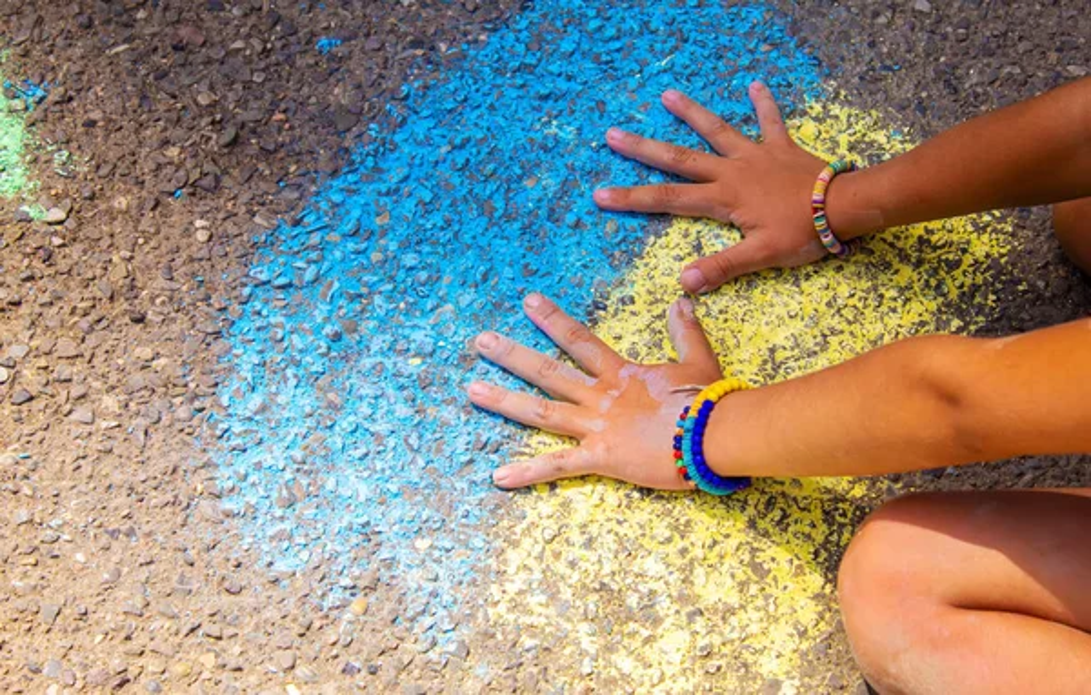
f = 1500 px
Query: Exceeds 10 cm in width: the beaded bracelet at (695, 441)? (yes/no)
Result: No
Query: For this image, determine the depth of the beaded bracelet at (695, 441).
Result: 76.1 cm
